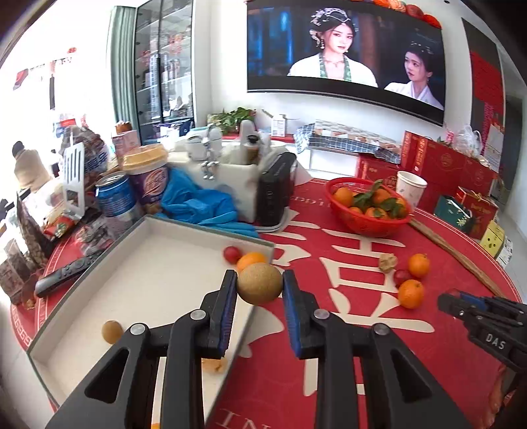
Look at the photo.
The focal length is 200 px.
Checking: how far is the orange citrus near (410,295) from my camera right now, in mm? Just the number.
175
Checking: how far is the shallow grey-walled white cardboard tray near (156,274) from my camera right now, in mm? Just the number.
235
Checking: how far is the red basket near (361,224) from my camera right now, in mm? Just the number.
281
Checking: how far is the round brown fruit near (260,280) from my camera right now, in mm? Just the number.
108
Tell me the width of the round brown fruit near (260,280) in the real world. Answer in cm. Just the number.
2.6
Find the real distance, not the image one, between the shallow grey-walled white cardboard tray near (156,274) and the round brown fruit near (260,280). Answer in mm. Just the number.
188
